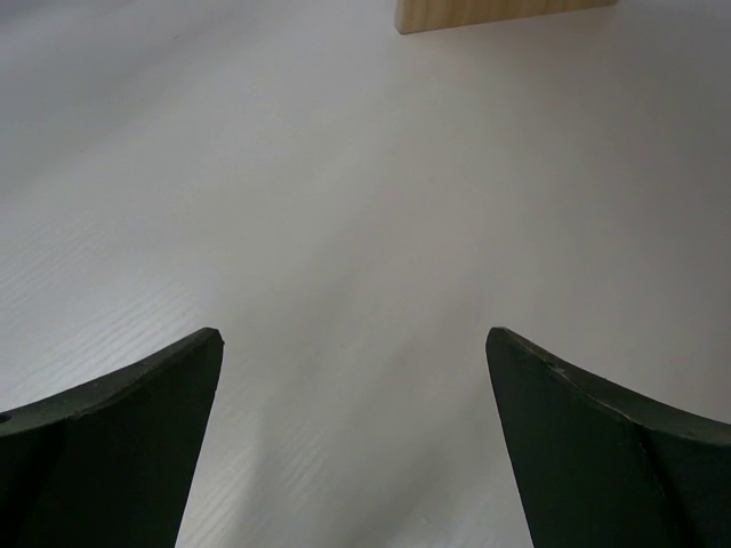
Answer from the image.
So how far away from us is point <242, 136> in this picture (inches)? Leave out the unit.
11.3
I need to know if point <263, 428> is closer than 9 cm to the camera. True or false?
False.
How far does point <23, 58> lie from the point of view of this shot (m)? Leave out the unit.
0.307
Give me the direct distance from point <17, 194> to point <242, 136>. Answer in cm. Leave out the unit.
13.4
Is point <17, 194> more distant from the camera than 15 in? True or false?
False.
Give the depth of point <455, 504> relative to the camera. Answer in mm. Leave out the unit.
199
